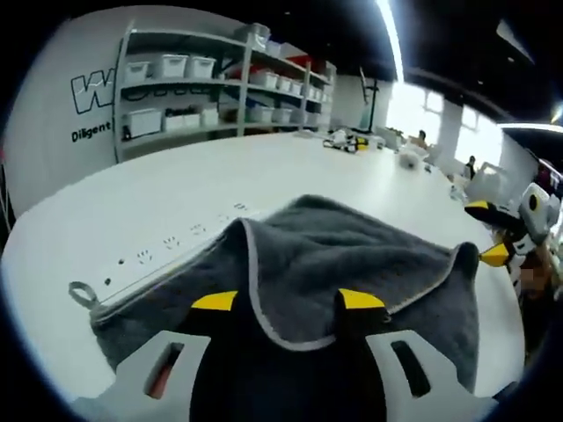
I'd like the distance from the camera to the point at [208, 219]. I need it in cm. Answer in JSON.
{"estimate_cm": 25.9}
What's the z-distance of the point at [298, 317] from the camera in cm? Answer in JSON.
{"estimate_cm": 12.7}
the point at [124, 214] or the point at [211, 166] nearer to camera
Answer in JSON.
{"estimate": "point at [124, 214]"}
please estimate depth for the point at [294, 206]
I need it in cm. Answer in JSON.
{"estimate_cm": 30.8}
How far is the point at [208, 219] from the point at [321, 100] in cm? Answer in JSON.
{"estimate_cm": 415.6}
